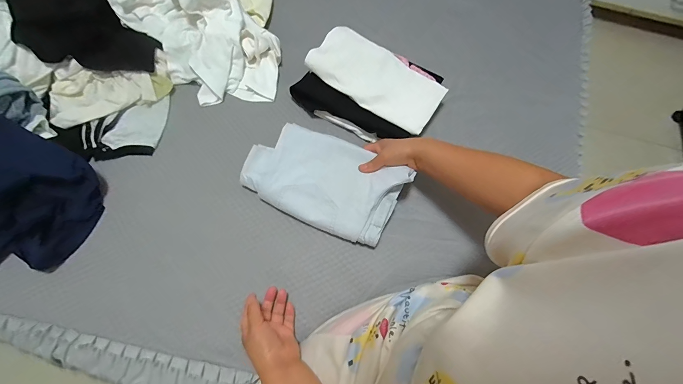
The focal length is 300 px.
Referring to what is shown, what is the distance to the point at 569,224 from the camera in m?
0.218

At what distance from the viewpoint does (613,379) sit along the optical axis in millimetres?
163

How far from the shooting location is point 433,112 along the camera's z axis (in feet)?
2.050

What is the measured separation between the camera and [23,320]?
495mm

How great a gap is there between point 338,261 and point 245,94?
0.416 metres

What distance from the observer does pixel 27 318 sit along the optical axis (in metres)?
0.496

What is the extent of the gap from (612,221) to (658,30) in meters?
2.004

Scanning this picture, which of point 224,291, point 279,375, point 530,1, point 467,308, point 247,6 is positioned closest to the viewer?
point 467,308

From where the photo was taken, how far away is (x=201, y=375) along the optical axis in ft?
1.559

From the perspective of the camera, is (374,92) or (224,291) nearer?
(224,291)

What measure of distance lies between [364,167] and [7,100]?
2.099 feet

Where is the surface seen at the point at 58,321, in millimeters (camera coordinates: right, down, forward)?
(-461, 211, 497)

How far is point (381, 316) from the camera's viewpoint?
441mm

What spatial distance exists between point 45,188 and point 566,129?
1048mm

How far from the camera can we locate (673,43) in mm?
1490

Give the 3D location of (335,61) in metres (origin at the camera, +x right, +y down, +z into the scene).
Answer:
(-0.013, -0.269, 0.628)

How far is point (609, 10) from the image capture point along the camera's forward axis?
1.479 meters

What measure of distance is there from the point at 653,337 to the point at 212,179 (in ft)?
2.040

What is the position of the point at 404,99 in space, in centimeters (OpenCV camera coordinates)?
(13.0, -19.0, 62.6)

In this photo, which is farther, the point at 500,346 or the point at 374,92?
the point at 374,92

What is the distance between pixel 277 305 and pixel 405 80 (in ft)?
1.650

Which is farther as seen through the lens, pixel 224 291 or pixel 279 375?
pixel 224 291

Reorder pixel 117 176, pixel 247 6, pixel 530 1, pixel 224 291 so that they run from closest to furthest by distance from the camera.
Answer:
1. pixel 224 291
2. pixel 117 176
3. pixel 247 6
4. pixel 530 1
